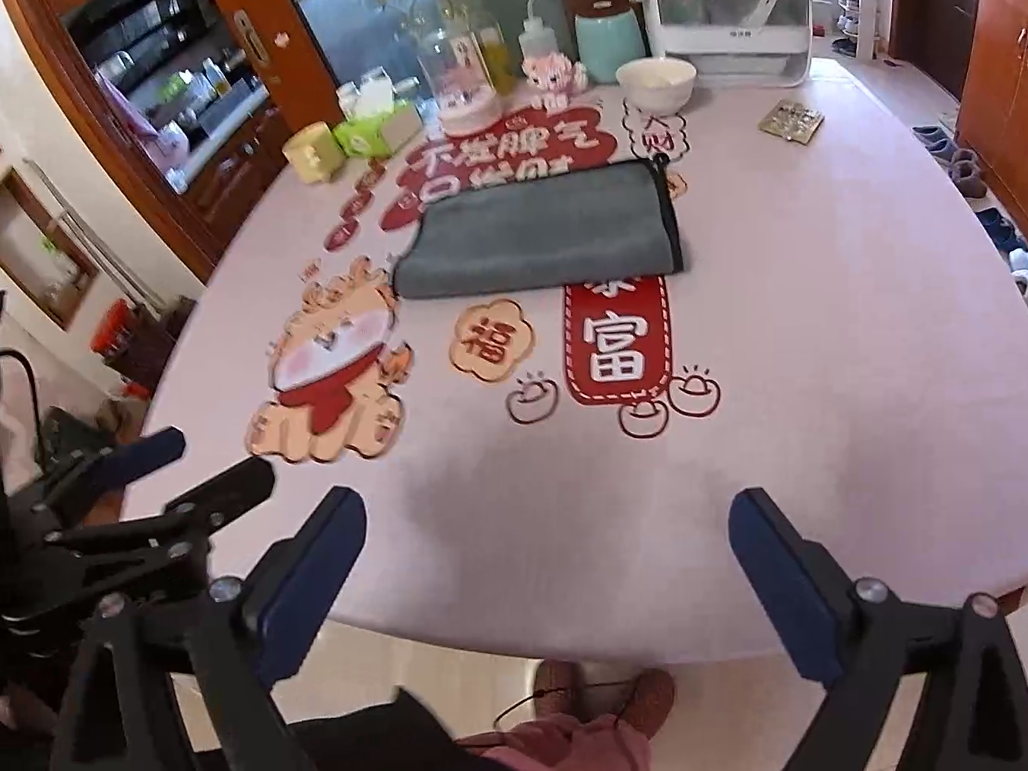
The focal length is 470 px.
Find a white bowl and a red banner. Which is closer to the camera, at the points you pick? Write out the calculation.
White bowl: pixel (657, 84), depth ≈ 58.1 cm
Red banner: pixel (614, 325), depth ≈ 41.1 cm
Depths: 41.1 < 58.1
Closer to the camera: red banner
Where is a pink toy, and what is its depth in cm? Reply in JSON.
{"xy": [560, 77], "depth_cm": 63.3}
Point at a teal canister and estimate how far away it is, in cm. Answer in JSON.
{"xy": [606, 30], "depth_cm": 59.5}
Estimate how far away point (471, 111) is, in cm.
64.8
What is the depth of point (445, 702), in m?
0.855
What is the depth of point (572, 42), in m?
0.703
